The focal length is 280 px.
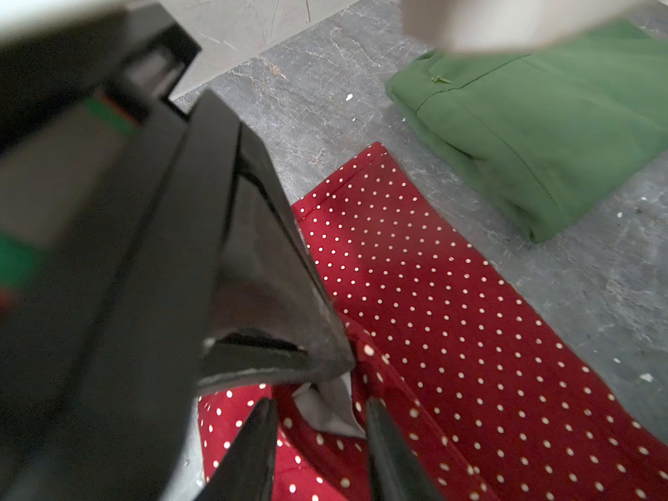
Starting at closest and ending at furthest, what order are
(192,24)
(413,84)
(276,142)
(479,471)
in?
(479,471) → (413,84) → (276,142) → (192,24)

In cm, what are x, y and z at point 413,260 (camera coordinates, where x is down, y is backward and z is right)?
(0.8, -23.7, 6.6)

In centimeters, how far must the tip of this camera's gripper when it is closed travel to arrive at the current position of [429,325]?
14.0

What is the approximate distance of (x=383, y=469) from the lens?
71 mm

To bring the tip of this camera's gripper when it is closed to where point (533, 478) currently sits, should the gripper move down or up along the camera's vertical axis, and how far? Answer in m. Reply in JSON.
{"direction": "down", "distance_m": 0.076}

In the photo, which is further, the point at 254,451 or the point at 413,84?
the point at 413,84

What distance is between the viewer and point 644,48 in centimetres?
25.8

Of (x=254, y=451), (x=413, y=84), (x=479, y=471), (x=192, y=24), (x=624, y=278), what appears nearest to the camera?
(x=254, y=451)

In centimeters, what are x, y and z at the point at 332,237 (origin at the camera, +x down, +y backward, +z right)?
(-1.1, -25.6, -0.2)

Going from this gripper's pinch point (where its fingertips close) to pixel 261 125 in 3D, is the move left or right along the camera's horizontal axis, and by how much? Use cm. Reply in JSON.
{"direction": "left", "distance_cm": 8.1}

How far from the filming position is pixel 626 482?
0.17 metres

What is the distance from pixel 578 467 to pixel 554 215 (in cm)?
15.0

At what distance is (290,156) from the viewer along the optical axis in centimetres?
30.1

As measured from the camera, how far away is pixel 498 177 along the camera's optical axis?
226 millimetres

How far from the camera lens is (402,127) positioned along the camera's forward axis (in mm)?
296

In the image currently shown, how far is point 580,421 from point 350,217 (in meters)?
0.20

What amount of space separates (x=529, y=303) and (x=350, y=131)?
0.22 meters

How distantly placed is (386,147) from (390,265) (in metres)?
0.12

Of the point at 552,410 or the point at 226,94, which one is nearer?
the point at 552,410

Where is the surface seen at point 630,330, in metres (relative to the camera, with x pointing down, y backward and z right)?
(0.051, -0.201, 0.202)

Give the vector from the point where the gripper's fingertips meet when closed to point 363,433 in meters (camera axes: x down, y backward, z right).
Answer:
(0.035, -0.046, 0.018)

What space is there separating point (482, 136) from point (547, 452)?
0.687 ft

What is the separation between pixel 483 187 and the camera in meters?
0.24

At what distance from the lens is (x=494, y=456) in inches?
7.04

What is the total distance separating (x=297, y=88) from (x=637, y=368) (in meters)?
0.38

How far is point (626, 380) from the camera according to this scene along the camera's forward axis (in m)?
0.19

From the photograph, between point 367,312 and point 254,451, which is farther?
point 367,312
